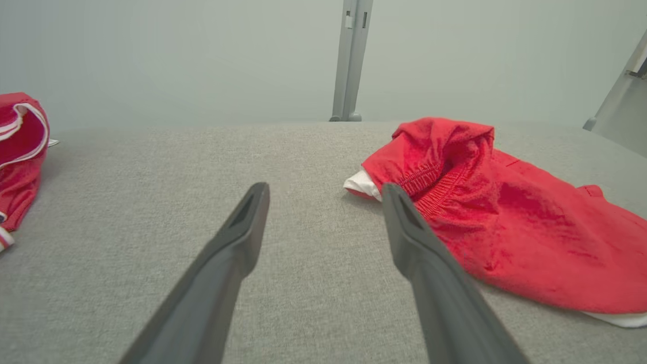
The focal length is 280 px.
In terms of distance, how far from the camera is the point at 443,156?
9.58 inches

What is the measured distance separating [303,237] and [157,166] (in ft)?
0.587

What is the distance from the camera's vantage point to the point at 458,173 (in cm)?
24.2

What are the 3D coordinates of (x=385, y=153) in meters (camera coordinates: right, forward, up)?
(0.058, 0.263, 0.026)

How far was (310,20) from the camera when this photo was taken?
23.42 inches

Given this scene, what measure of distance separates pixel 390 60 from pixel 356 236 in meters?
0.613

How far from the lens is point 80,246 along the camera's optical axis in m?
0.202

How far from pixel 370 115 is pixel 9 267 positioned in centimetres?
75.8

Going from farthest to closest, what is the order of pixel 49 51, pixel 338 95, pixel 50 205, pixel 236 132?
pixel 338 95 > pixel 49 51 > pixel 236 132 > pixel 50 205

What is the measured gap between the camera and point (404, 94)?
787 millimetres

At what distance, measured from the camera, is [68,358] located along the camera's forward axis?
14.7 centimetres

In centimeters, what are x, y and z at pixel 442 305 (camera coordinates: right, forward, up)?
(2.9, 6.9, -3.0)

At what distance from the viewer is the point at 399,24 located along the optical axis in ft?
2.167

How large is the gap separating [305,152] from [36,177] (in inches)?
10.50

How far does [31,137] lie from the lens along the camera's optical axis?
24.2cm

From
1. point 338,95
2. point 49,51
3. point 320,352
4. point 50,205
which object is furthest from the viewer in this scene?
point 338,95

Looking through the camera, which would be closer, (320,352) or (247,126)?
(320,352)

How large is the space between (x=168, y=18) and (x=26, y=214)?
0.456 meters

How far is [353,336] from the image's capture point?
177 mm

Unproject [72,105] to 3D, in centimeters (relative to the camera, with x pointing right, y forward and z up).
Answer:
(-53.2, 55.8, 16.2)

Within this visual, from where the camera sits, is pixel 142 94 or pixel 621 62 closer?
pixel 142 94

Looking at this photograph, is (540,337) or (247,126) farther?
(247,126)

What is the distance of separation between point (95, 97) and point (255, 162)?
505 millimetres
